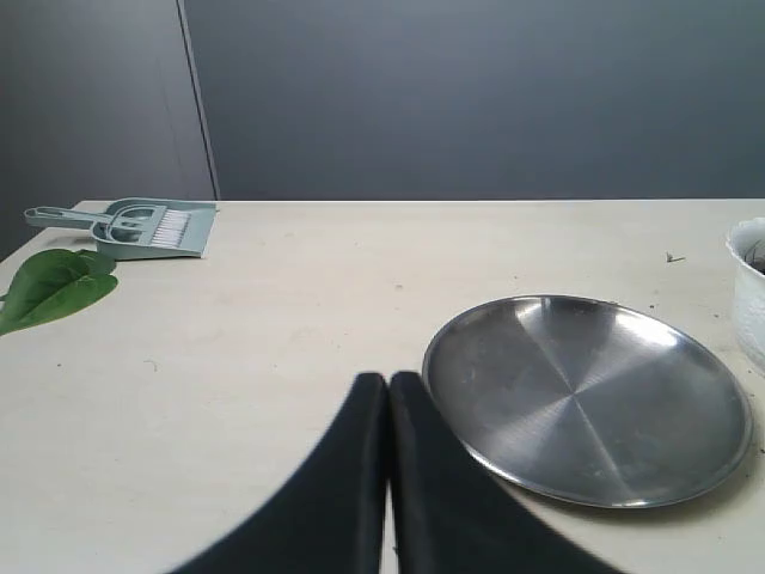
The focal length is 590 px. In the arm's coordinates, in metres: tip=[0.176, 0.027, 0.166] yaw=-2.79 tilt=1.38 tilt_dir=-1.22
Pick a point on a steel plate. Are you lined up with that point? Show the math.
Steel plate: at (587, 401)
Spot straight below the gripper: below the image
Gap right in the image ≈ 0.137 m
Gap up in the image ≈ 0.202 m
Image right, in the arm's axes = (cos(yaw), sin(yaw)) = (cos(-2.79), sin(-2.79)) = (-0.939, -0.344)
Image up, in the arm's axes = (-sin(yaw), cos(yaw)) = (0.344, -0.939)
Move = gap right * image right + gap up * image up = 0.137 * (-0.939, -0.344) + 0.202 * (0.344, -0.939) = (-0.059, -0.237) m
Target = tip + move = (0.176, 0.027) + (-0.059, -0.237) = (0.117, -0.210) m
Length of the move = sqrt((-0.059)^2 + (-0.237)^2) = 0.244 m
Lined up (within 0.02 m)? 0.244 >= 0.02, so no
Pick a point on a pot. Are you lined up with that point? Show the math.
Pot: at (751, 299)
Spot straight below the gripper: below the image
Gap right in the image ≈ 0.242 m
Gap up in the image ≈ 0.234 m
Image right, in the arm's axes = (cos(yaw), sin(yaw)) = (cos(-2.79), sin(-2.79)) = (-0.939, -0.344)
Image up, in the arm's axes = (-sin(yaw), cos(yaw)) = (0.344, -0.939)
Move = gap right * image right + gap up * image up = 0.242 * (-0.939, -0.344) + 0.234 * (0.344, -0.939) = (-0.147, -0.303) m
Target = tip + move = (0.176, 0.027) + (-0.147, -0.303) = (0.029, -0.276) m
Length of the move = sqrt((-0.147)^2 + (-0.303)^2) = 0.337 m
Lined up (within 0.02 m)? 0.337 >= 0.02, so no
